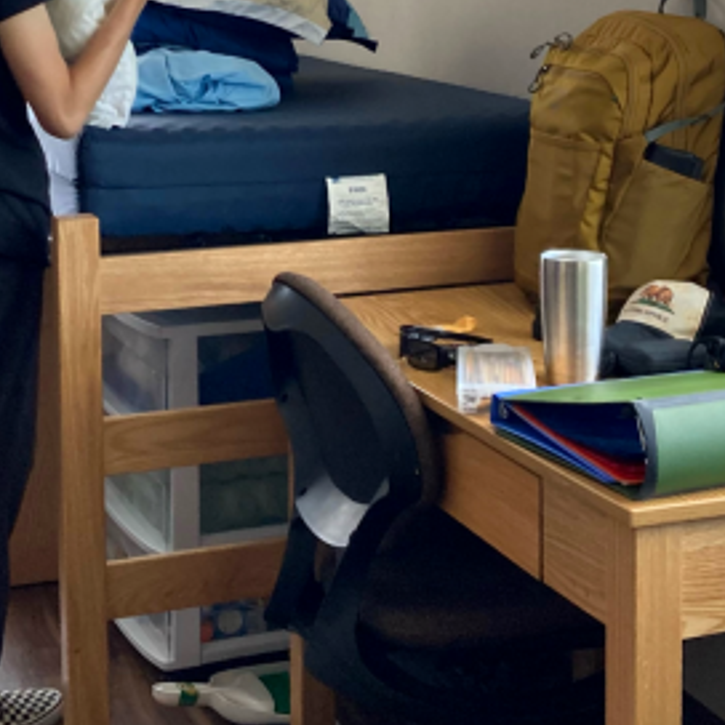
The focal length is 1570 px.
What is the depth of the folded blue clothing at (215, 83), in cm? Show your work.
Endpoints: (136, 82), (277, 82)
Physical size: about 23.2 cm
Size in the image = 277 - 136 = 141 px
Depth = focal length * physical size / size in the image = 1570 * 23.2 / 141 = 258.3 cm
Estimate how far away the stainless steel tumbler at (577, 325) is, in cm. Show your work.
Endpoints: (571, 249), (571, 384)
Physical size: about 15.6 cm
Size in the image = 384 - 249 = 135 px
Depth = focal length * physical size / size in the image = 1570 * 15.6 / 135 = 181.4 cm
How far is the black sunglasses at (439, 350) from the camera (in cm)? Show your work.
Endpoints: (399, 334), (490, 341)
Physical size: about 11.6 cm
Size in the image = sqrt((490 - 399)^2 + (341 - 334)^2) = 91 px
Depth = focal length * physical size / size in the image = 1570 * 11.6 / 91 = 200.1 cm
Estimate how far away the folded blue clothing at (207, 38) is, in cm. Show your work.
Endpoints: (134, 27), (298, 57)
Physical size: about 29.4 cm
Size in the image = sqrt((298 - 134)^2 + (57 - 27)^2) = 167 px
Depth = focal length * physical size / size in the image = 1570 * 29.4 / 167 = 276.4 cm
